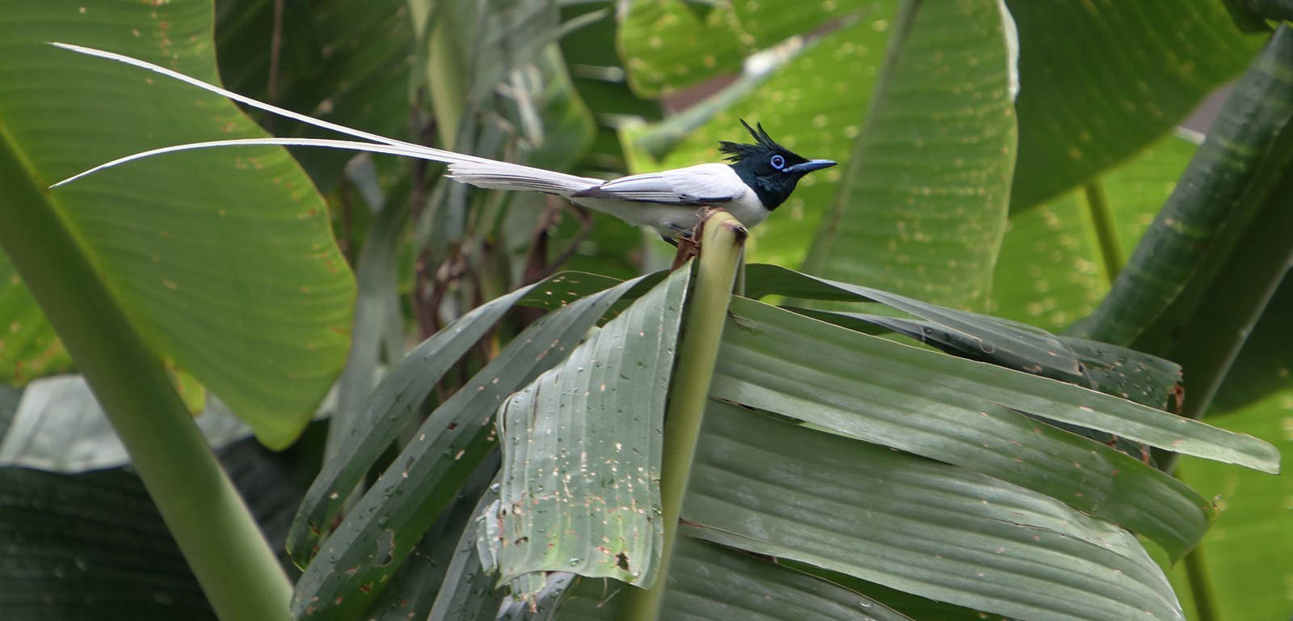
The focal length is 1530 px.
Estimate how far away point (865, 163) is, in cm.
100.3
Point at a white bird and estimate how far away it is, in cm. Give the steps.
Location: (614, 198)
Edge pixels: (58, 43), (827, 166)
Size in the image = sqrt((827 - 58)**2 + (166 - 43)**2) = 779 px
Physical size ~ 41.0 cm
Depth = focal length * physical size / size in the image = 1530 * 41.0 / 779 = 80.5 cm
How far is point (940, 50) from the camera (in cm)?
98.7
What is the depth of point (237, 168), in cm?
85.2
